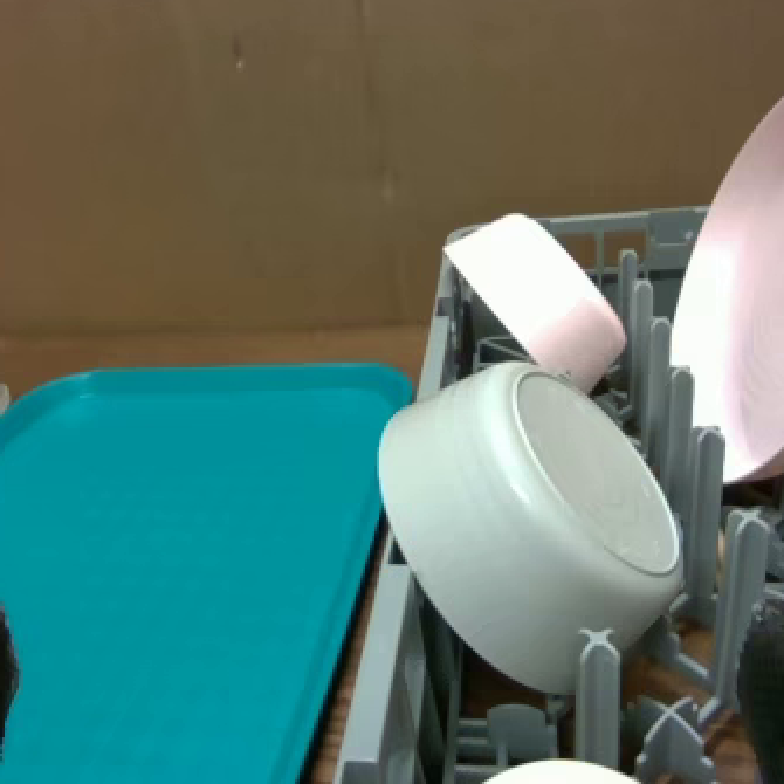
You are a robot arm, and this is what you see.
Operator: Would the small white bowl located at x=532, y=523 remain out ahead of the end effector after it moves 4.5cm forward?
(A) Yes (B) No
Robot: A
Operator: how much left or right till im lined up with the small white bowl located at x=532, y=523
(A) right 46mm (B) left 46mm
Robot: A
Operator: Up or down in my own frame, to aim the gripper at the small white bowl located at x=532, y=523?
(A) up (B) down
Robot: B
